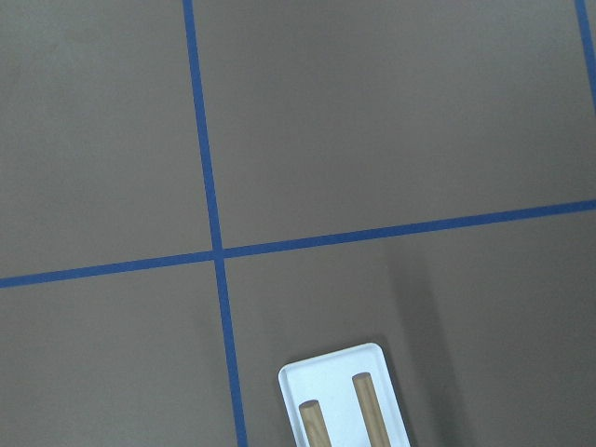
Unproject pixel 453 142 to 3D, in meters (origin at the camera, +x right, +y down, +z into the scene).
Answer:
(0.154, -0.084, 0.433)

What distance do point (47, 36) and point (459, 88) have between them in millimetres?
435

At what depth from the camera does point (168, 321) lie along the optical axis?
43.8 cm

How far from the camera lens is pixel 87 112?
0.454 m

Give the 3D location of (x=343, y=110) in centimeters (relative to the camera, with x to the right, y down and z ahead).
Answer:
(4.5, -11.8, 44.0)

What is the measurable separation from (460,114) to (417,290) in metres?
0.181

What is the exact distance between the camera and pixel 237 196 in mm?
441

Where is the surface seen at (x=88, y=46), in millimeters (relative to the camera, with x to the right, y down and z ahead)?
(-223, -191, 457)

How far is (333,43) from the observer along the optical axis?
1.459 feet

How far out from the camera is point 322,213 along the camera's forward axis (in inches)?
17.17

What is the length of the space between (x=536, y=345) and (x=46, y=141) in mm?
538

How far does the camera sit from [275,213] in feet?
1.438

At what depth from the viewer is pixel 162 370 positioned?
0.435 meters

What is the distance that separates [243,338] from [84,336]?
16.3 cm

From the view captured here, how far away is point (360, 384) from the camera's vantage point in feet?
1.068

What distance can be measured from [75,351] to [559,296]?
484 millimetres

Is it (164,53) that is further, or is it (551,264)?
(164,53)

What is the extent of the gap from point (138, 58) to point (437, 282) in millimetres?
384

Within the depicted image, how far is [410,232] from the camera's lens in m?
0.431

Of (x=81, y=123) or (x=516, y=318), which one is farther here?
(x=81, y=123)
